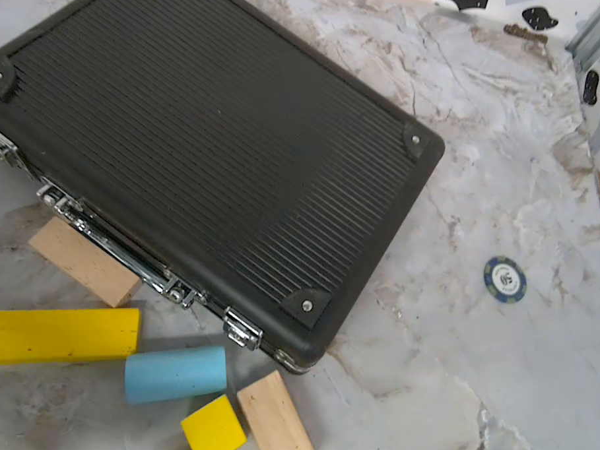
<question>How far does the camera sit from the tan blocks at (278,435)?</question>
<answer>27.6 centimetres</answer>
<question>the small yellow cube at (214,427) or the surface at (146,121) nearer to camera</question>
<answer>the small yellow cube at (214,427)</answer>
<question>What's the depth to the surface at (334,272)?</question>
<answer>29.2 centimetres</answer>
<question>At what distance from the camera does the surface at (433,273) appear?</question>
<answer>37.0 centimetres</answer>
